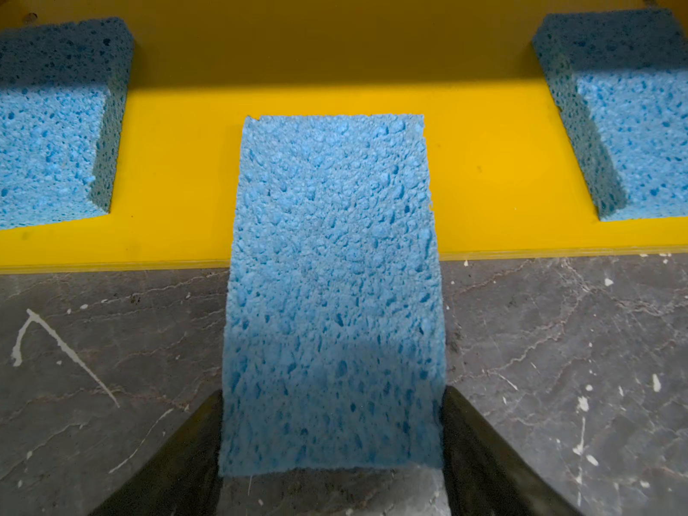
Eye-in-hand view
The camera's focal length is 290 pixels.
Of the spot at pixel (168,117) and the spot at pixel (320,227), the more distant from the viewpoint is the spot at pixel (168,117).
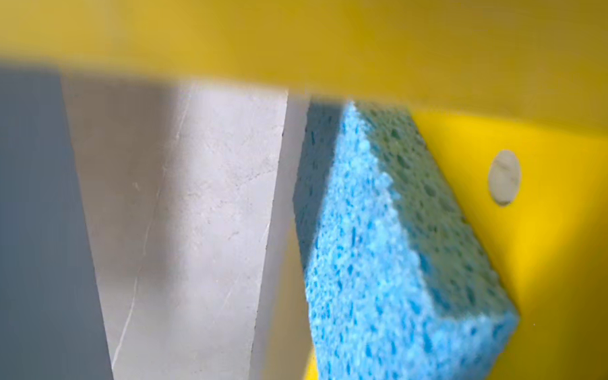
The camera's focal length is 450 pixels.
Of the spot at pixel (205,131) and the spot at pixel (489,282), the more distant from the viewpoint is the spot at pixel (205,131).
